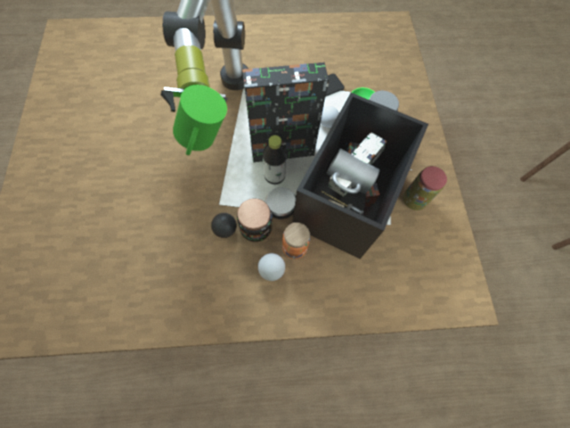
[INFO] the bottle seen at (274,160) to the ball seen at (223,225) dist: 20.5 cm
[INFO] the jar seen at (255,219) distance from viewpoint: 85.2 cm
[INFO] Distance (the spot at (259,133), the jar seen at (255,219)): 22.5 cm
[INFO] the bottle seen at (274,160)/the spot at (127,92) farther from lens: the spot at (127,92)
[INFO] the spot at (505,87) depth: 211.6 cm
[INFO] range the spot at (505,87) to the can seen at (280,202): 192.1 cm
